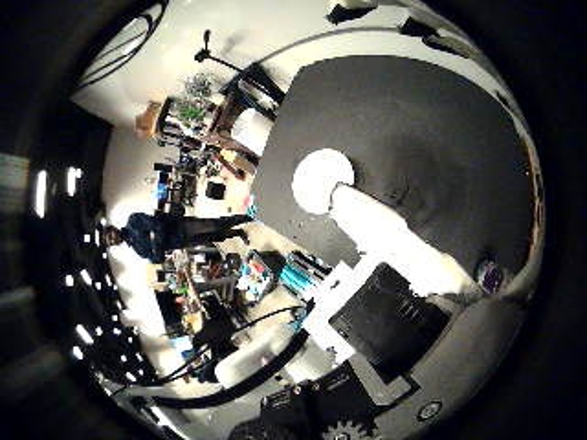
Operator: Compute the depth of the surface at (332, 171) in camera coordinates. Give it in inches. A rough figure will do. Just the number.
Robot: 17
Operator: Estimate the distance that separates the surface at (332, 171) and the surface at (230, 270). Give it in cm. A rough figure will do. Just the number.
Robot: 247
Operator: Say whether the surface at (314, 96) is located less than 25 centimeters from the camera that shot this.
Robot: No.
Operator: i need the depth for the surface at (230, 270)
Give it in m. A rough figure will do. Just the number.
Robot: 2.29
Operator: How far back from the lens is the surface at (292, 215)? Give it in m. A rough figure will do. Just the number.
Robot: 0.54
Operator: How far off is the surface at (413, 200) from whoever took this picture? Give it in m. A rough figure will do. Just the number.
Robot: 0.30
